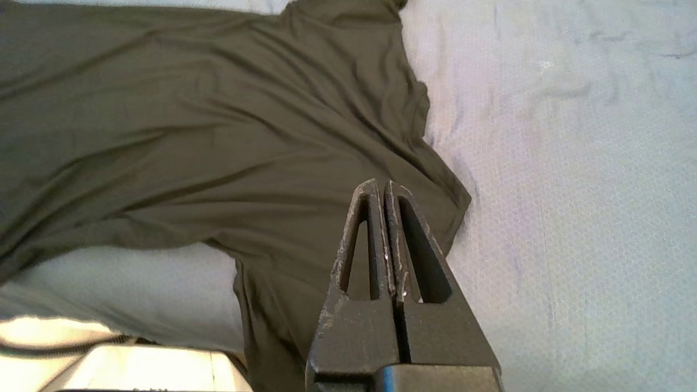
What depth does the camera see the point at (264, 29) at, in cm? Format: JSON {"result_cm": 51.8}
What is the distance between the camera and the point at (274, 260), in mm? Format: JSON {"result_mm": 373}
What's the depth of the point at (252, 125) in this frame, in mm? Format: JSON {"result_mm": 441}
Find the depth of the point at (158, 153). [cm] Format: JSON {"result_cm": 41.5}
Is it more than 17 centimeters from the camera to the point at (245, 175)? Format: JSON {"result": true}
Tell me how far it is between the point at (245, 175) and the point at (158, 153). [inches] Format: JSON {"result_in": 4.3}
